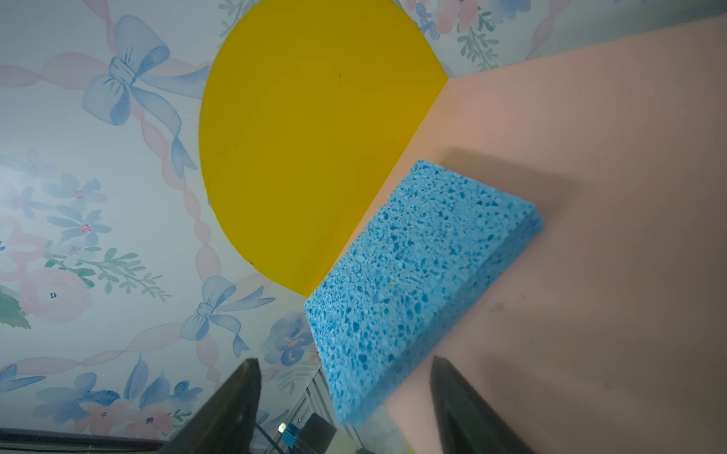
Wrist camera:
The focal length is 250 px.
Quick one: depth of the spot at pixel (175, 258)?
463 millimeters
Find the real distance, not the image one, between the spot at pixel (482, 87) and the blue sponge @ (417, 267).
132 millimeters
Camera-wise, the spot at pixel (61, 134) or the blue sponge @ (417, 267), which is closer?
The blue sponge @ (417, 267)
What's the depth to the spot at pixel (482, 87)?
173 millimeters
